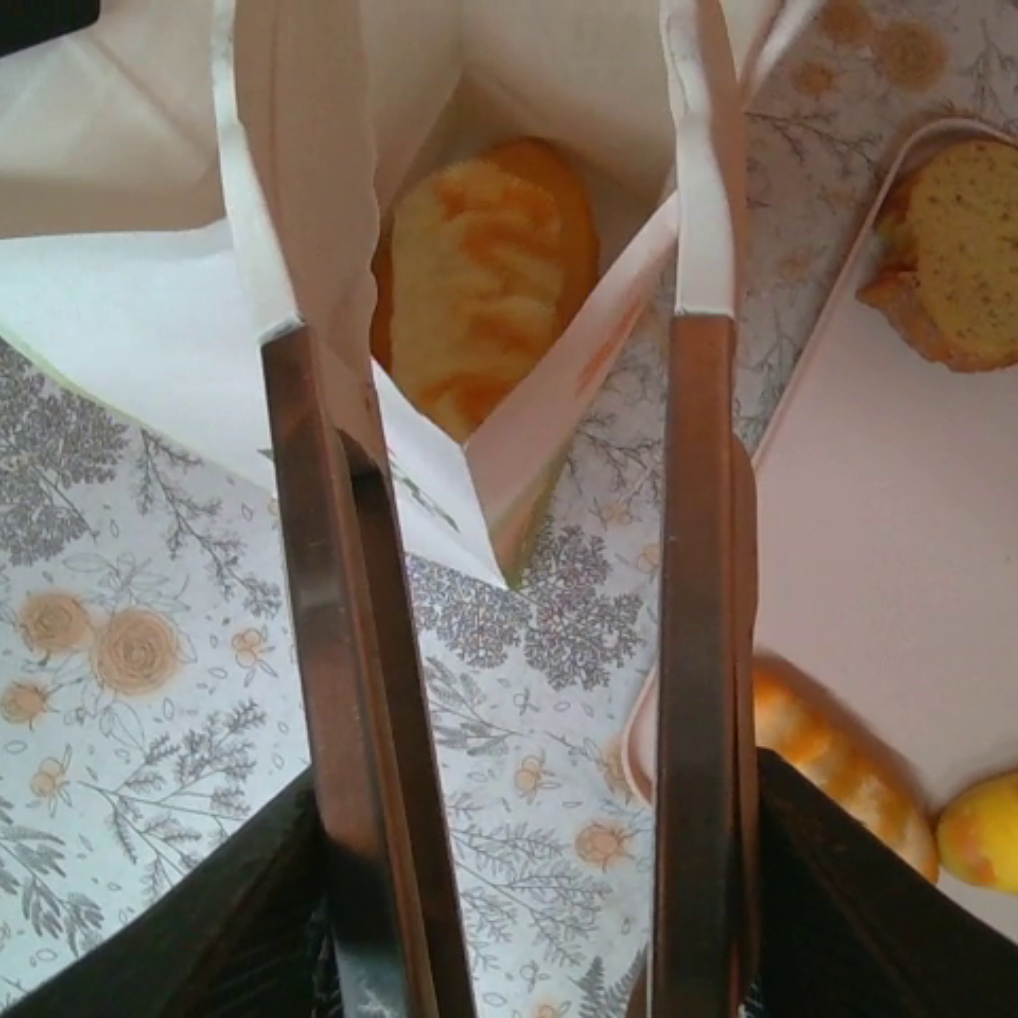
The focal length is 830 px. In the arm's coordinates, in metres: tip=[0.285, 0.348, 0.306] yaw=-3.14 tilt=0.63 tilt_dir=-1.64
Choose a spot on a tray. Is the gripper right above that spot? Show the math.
Tray: at (904, 488)
Going straight down, the gripper lands at: (507, 689)
Error right in the picture ≈ 0.195 m
Error up in the picture ≈ 0.094 m
Picture right, in the arm's axes = (cos(yaw), sin(yaw)) = (cos(-3.14), sin(-3.14)) = (-1.000, -0.002)
Picture up, in the arm's axes = (-sin(yaw), cos(yaw)) = (0.002, -1.000)
Move = error right × picture right + error up × picture up = 0.195 × (-1.000, -0.002) + 0.094 × (0.002, -1.000) = (-0.195, -0.094) m
New position = tip + move = (0.285, 0.348) + (-0.195, -0.094) = (0.090, 0.254) m
Distance to move = √((-0.195)² + (-0.094)²) = 0.216 m
Lined up (within 0.02 m)? 0.216 ≥ 0.02, so no
